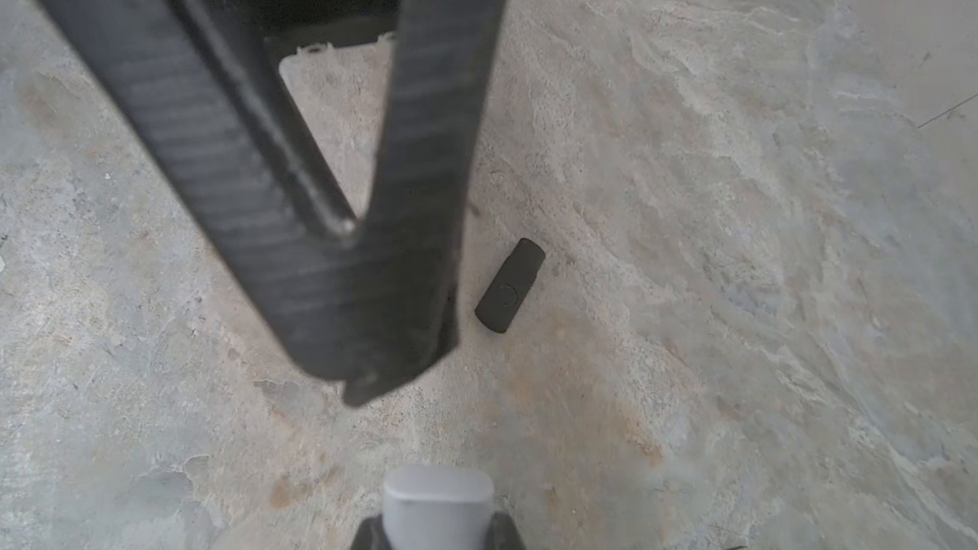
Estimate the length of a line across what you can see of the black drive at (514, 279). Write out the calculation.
True size ≈ 5.6 cm
Opposite edges: (486, 327), (536, 243)
Size in pixels = √((536 - 486)² + (327 - 243)²) = 98 px
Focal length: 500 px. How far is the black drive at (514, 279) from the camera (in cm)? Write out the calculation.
Distance from the camera = focal length × true size / size in pixels = 500 × 5.6 / 98 = 28.6 cm
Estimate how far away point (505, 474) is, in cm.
23.6
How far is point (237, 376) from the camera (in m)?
0.220
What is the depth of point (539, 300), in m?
0.278
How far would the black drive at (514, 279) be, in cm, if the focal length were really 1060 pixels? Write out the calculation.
Distance from the camera = focal length × true size / size in pixels = 1060 × 5.6 / 98 = 60.6 cm
